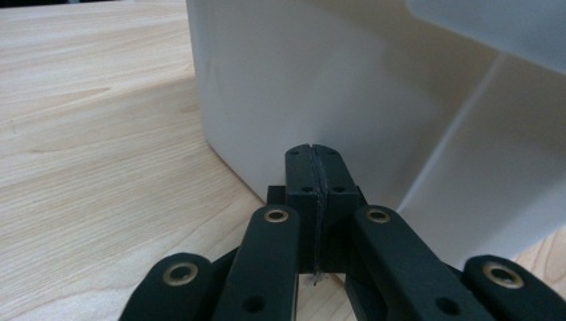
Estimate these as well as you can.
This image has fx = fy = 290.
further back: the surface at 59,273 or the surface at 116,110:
the surface at 116,110
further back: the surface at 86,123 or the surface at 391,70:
the surface at 86,123
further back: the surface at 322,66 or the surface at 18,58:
the surface at 18,58
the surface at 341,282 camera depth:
0.137 m
